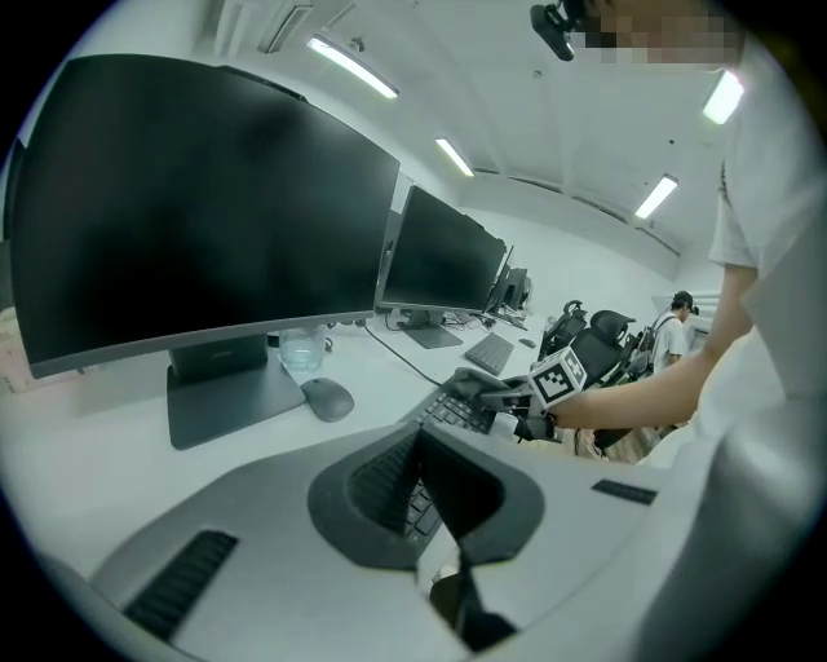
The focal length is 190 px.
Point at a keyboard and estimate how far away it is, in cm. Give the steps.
Pixel: (492, 352)
Endpoints: (476, 344), (506, 361)
Size in pixels = √((506 − 476)² + (361 − 344)²) = 34 px
Real size ≈ 13.6 cm
Distance = focal length × real size / size in pixels = 190 × 13.6 / 34 = 76.0 cm
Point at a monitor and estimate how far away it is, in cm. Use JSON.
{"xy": [446, 260], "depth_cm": 59.2}
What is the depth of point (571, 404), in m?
0.260
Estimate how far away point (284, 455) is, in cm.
6.2
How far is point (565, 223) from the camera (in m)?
3.034
